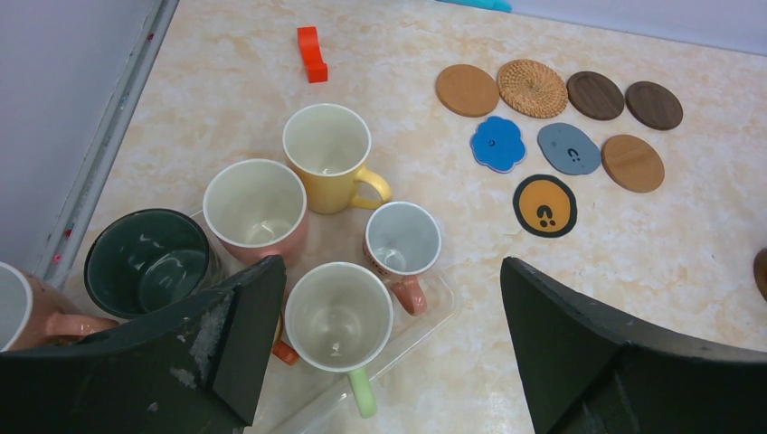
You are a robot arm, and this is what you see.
- the mugs at (x=255, y=206) offset from gripper (L/R): left 0.135 metres
- fingertip approach distance the mugs at (x=255, y=206): 0.179 metres
